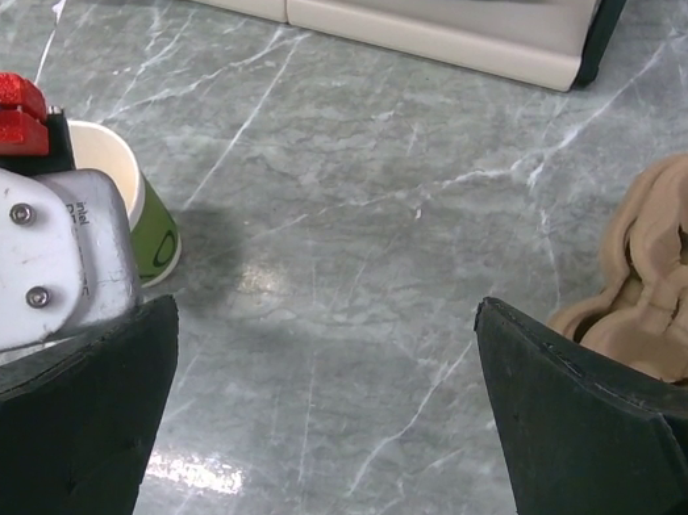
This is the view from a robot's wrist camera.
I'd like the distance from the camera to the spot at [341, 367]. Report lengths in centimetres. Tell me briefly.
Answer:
The camera is 36.6 cm from the spot at [341, 367].
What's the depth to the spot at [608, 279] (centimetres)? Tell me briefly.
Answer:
It's 31.3 cm away.
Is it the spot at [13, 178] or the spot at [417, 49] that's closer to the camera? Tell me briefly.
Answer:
The closer one is the spot at [13, 178].
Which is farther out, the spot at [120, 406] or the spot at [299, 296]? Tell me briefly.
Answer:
Probably the spot at [299, 296].
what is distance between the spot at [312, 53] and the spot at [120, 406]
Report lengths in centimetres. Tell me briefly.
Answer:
My estimate is 36.7 cm.
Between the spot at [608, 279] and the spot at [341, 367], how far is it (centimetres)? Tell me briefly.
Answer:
Roughly 18.2 cm.
